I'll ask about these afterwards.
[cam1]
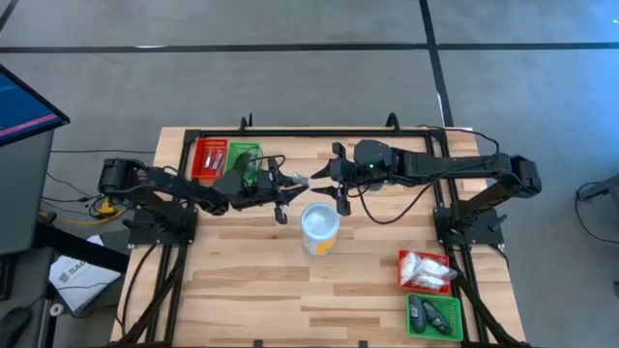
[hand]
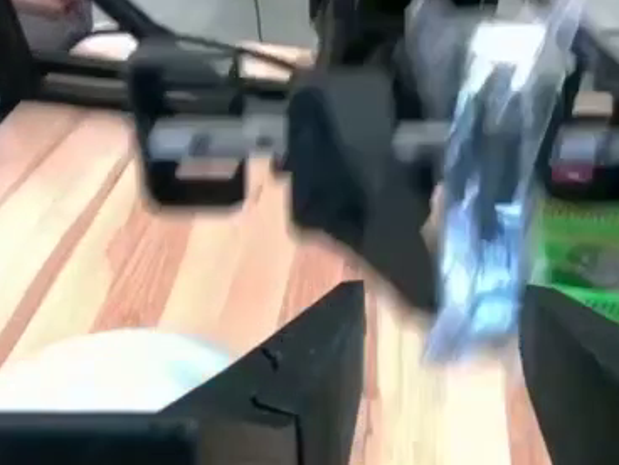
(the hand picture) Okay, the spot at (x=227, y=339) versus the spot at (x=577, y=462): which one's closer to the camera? the spot at (x=577, y=462)
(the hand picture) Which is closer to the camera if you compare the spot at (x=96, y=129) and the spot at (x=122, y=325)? the spot at (x=122, y=325)
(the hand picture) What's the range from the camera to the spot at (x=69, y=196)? 53.0 cm
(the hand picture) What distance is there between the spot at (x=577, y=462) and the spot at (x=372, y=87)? 11.3 cm
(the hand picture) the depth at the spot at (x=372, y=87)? 15.7 cm
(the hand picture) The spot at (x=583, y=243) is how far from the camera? 46.8 cm
